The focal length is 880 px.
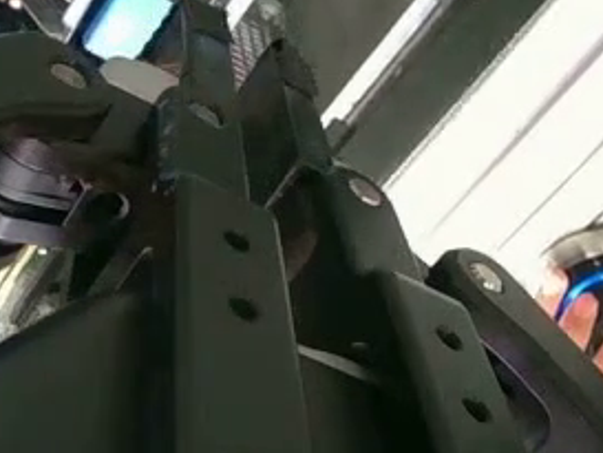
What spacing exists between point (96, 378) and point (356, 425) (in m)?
0.028

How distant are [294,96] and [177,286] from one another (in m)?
0.071

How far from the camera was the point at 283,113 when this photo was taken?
14.4 cm

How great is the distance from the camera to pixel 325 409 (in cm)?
9.2

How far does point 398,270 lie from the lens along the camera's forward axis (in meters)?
0.119

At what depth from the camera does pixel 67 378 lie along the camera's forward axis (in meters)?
0.078

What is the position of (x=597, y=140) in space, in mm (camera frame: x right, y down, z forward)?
(155, -47, 487)

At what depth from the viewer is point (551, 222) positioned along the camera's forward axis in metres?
0.518

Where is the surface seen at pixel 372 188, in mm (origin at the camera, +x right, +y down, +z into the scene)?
(10, -6, 136)

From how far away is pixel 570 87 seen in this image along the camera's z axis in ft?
1.527

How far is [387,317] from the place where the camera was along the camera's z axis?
0.335 feet

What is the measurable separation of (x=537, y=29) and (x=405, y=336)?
376 millimetres

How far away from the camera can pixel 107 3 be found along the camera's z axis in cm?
24.4

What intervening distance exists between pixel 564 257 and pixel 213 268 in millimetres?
460

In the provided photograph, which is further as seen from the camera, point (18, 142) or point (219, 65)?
point (219, 65)

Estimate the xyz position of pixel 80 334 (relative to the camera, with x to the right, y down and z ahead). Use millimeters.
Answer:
(-21, 10, 83)

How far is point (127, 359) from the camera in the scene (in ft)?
0.274

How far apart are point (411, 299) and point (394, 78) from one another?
0.154 metres

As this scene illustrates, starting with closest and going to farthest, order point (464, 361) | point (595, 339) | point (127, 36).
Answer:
point (464, 361) < point (127, 36) < point (595, 339)

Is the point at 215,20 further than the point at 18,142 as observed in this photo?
Yes

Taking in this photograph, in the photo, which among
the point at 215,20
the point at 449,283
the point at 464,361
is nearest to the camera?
the point at 464,361

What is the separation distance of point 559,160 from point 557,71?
0.055m

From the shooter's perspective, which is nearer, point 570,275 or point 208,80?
point 208,80
